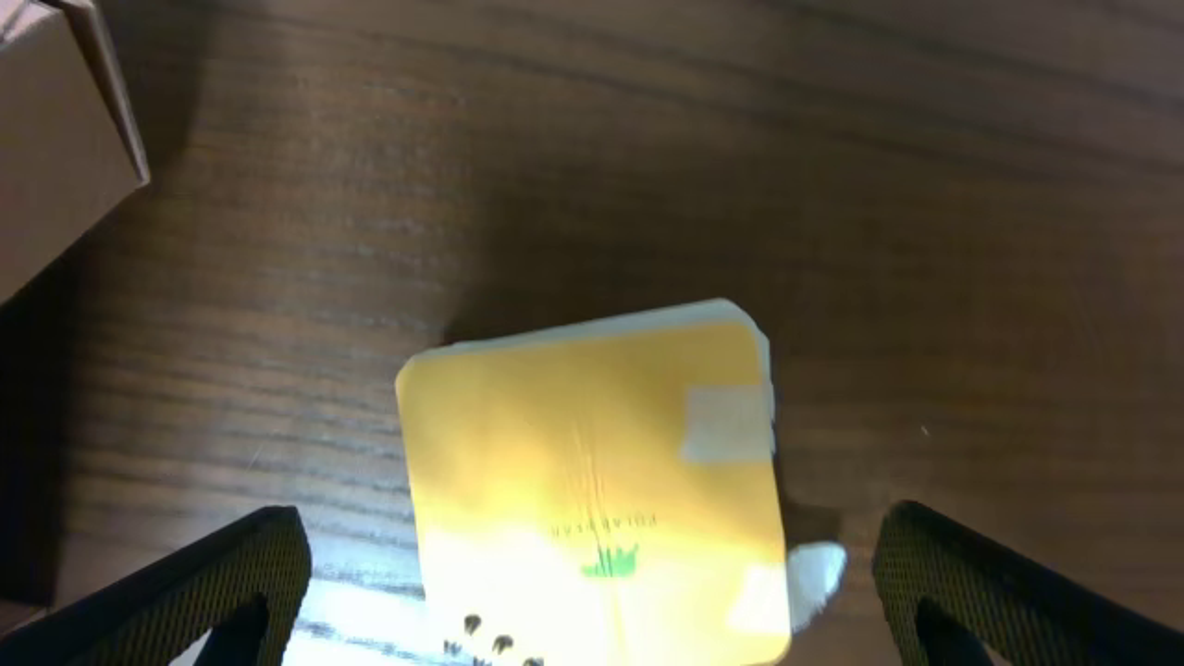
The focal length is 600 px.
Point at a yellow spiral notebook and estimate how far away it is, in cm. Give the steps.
Position in the image: (589, 426)
Edges: (414, 514), (771, 479)
Span in the image = √((771 - 414)² + (514 - 479)²) = 359 px
True span ≈ 7.7 cm
Distance = focal length · true span / span in the image = 600 · 7.7 / 359 = 12.9 cm
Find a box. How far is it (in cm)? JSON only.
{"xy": [71, 148], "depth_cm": 11.6}
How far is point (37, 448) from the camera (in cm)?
14.2
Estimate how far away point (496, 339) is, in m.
0.139
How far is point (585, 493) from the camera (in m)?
0.128
